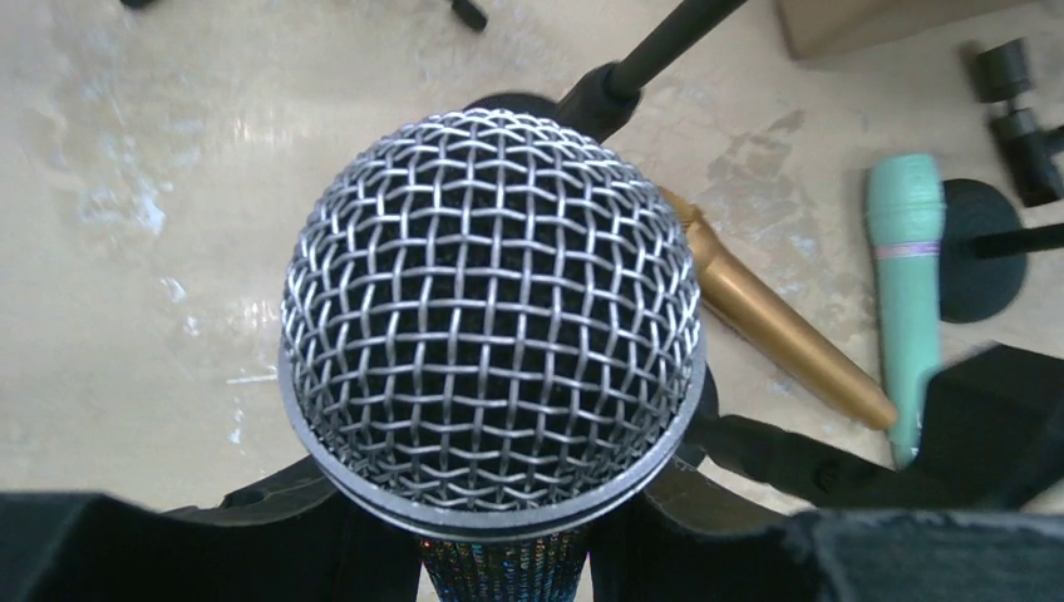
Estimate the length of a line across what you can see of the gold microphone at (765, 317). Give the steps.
Actual size ≈ 3.2 cm
Opposite edges: (746, 337), (782, 300)
Size in pixels = √((782 − 746)² + (337 − 300)²) = 52 px
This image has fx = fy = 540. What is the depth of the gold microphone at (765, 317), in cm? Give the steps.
Distance from the camera = focal length × actual size ÷ size in pixels = 540 × 3.2 ÷ 52 = 33.2 cm
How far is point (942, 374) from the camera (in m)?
0.15
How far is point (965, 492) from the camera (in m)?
0.13
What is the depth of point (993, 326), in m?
0.42
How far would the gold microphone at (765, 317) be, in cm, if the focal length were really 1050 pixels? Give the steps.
Distance from the camera = focal length × actual size ÷ size in pixels = 1050 × 3.2 ÷ 52 = 64.6 cm
